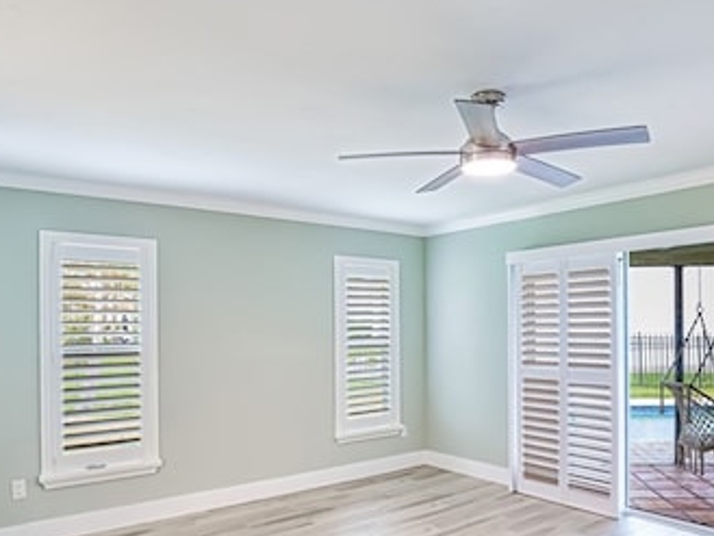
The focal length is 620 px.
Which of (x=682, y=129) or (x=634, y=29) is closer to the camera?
(x=634, y=29)

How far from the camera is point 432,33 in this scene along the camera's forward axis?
7.58 ft

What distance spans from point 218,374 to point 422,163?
95.7 inches

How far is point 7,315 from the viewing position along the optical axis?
14.3 feet

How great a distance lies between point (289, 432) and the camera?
5.39m

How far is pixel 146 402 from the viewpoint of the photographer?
4.74 m

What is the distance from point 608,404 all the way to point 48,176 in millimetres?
4286

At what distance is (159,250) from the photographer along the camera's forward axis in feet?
16.2

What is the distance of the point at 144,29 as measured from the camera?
2.39 m

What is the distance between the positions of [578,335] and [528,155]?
7.53 feet

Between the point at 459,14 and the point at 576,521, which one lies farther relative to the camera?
the point at 576,521

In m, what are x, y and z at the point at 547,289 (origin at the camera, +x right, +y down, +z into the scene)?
(1.60, 0.19, 5.04)

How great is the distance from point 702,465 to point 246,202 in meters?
5.08

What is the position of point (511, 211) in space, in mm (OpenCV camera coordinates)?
(1382, -483, 5470)

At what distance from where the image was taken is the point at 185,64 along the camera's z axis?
2663 mm

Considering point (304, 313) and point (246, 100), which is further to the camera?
point (304, 313)

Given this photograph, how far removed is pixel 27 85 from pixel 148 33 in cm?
87

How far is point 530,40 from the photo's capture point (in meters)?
2.33

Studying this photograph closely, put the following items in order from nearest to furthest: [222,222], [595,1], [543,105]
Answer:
1. [595,1]
2. [543,105]
3. [222,222]

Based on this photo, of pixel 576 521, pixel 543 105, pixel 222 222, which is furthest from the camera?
pixel 222 222

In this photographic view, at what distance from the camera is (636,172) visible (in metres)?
4.16

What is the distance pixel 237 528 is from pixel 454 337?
9.01ft

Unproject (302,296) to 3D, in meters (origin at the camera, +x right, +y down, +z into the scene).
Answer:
(-0.46, 0.27, 5.59)
